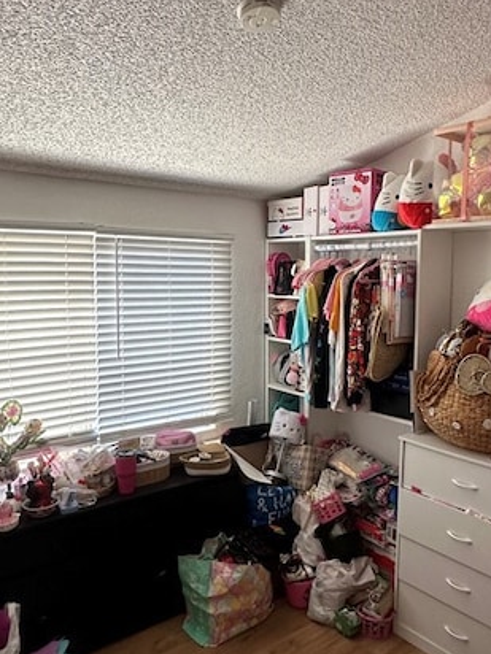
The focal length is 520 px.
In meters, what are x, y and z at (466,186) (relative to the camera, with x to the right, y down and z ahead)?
(0.91, -0.58, 2.09)

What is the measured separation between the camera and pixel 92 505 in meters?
2.29

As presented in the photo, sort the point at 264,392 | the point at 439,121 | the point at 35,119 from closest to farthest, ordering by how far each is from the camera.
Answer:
the point at 35,119 → the point at 439,121 → the point at 264,392

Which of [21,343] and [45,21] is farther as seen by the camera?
[21,343]

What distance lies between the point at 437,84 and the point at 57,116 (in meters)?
1.42

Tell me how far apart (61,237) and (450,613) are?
2392mm

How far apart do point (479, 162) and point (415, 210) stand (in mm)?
313

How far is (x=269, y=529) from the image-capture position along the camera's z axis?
2.66 m

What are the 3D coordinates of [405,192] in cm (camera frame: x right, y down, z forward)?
(70, -58, 223)

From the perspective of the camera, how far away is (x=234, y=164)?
8.21 ft

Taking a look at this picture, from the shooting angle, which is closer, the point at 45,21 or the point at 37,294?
the point at 45,21

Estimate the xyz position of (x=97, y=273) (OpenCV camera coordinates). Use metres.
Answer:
(-0.73, -0.27, 2.68)

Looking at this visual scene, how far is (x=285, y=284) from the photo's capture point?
3.05 metres

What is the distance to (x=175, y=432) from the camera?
110 inches

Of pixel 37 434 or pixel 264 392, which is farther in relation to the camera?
pixel 264 392

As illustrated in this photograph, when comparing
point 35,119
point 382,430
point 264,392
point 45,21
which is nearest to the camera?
point 45,21

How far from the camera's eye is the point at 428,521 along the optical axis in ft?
7.04

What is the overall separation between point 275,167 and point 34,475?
1.82 meters

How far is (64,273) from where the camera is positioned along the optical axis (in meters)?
2.59

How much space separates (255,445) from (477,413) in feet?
4.64

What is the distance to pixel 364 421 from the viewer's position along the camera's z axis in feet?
9.40

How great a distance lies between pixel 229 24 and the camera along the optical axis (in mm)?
1506

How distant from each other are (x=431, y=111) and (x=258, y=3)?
1147 millimetres
